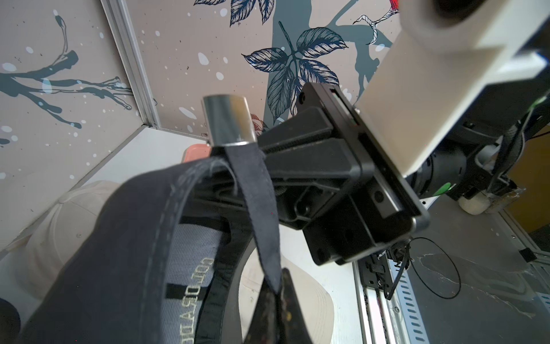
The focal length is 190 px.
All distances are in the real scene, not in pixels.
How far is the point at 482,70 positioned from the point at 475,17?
0.02 metres

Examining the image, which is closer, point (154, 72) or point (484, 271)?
point (484, 271)

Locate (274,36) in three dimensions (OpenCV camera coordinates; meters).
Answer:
(0.003, -0.329, 0.514)

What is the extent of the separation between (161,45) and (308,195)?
0.68m

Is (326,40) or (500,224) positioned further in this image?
(500,224)

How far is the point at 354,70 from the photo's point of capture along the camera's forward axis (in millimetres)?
541

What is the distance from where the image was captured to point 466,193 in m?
0.17

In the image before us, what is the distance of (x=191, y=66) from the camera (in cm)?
59.8

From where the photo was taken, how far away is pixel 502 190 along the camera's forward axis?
0.506 ft

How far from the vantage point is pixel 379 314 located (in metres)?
0.40

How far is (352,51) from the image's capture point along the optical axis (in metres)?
0.51

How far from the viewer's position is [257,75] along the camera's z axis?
1.925ft

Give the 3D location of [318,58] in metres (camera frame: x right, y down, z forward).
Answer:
(0.124, -0.285, 0.534)

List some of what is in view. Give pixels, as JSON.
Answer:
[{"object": "dark strap", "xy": [255, 190]}]

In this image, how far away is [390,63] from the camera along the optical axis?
96 mm

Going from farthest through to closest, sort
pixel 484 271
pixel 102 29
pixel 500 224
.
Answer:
pixel 500 224, pixel 102 29, pixel 484 271

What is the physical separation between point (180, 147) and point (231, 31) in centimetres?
36.4

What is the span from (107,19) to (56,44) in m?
0.14
